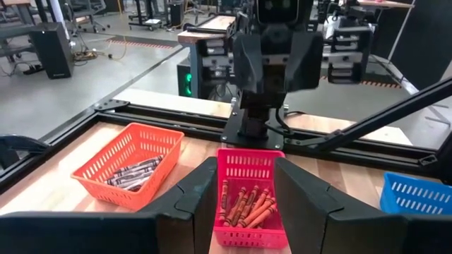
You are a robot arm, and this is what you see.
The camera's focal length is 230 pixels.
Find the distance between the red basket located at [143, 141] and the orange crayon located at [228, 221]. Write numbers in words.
Twenty-three centimetres.

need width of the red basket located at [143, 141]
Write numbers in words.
Sixteen centimetres.

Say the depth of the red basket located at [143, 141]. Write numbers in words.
Forty-five centimetres.

